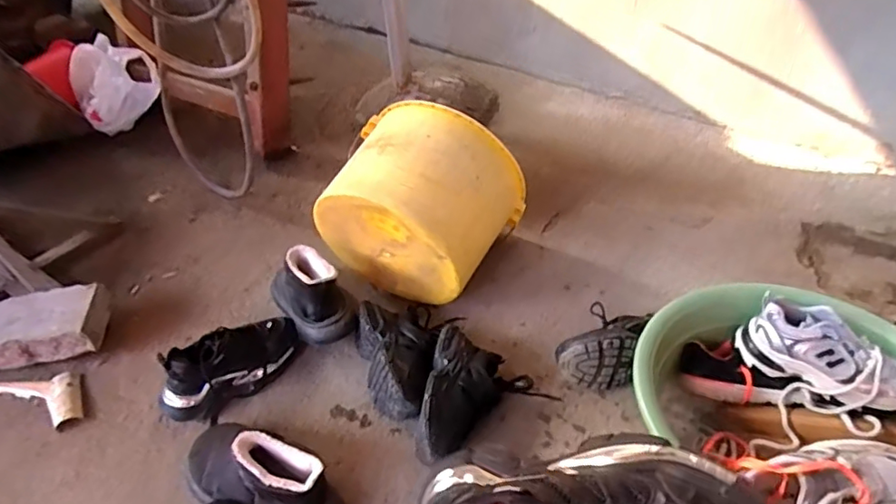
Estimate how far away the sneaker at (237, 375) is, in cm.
99.8
